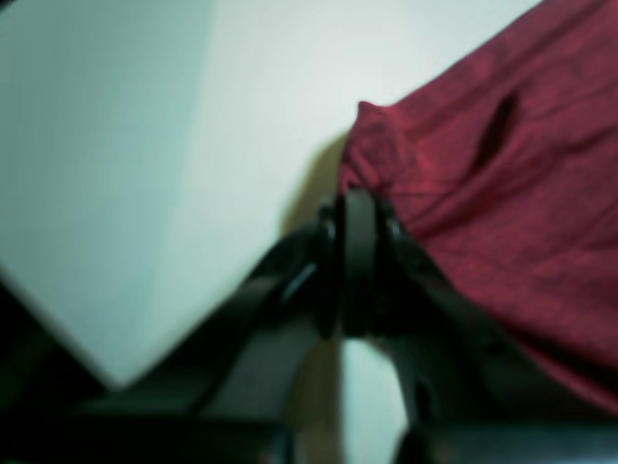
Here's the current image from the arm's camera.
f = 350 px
Input: Is the spot at pixel (220, 281) located more distant from the camera compared to the spot at pixel (17, 59)?
A) No
B) Yes
Output: A
Input: Looking at this photo, is the spot at pixel (441, 187) or the spot at pixel (106, 22) farther from where the picture was taken?
A) the spot at pixel (106, 22)
B) the spot at pixel (441, 187)
Output: A
Input: Does the spot at pixel (32, 193) fall at a range of less than 20 cm from the camera?
A) Yes
B) No
Output: A
Input: Tell me if the spot at pixel (355, 263) is farther away than the spot at pixel (337, 58).
A) Yes
B) No
Output: B
Input: How far is the spot at pixel (32, 193) from the spot at pixel (441, 187)?
A) 15.5 cm
B) 7.6 cm
Output: A
Input: Any idea how far the spot at pixel (337, 58) is from the spot at pixel (106, 22)?
A) 7.2 cm
B) 15.6 cm
C) 10.6 cm
Output: C
Input: Measure the spot at pixel (17, 59) to the spot at pixel (355, 263), straight line.
A) 17.2 cm
B) 8.0 cm
C) 3.7 cm
D) 37.0 cm
Output: A
